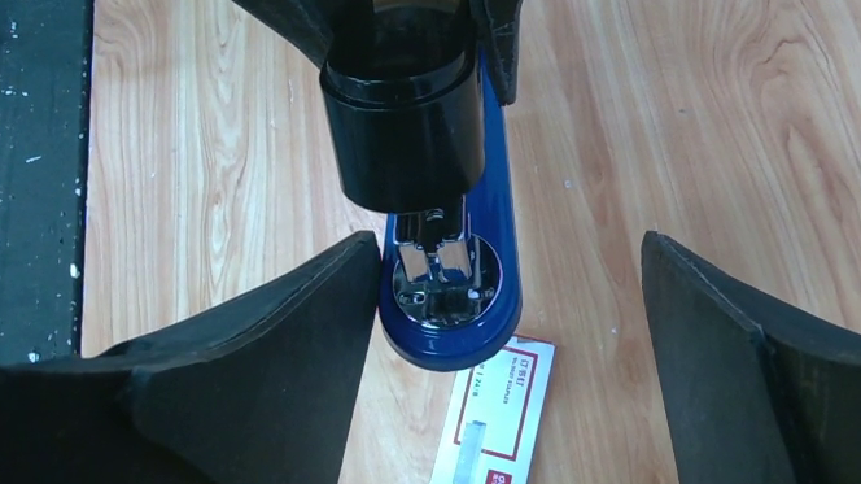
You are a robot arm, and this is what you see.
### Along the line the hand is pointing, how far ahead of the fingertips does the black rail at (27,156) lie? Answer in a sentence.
Along the tool axis, the black rail at (27,156) sits beyond the tool tip by 11.9 cm.

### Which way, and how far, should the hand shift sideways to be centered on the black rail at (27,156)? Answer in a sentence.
In the left-right direction, the black rail at (27,156) is displaced from the claw by 25.9 cm left.

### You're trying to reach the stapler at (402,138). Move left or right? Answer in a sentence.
In this image, the stapler at (402,138) sits on the gripper's left.

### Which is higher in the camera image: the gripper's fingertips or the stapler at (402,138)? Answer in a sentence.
The stapler at (402,138) is higher in the camera image.

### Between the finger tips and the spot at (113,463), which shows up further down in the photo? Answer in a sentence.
The spot at (113,463) is further down in the photo.

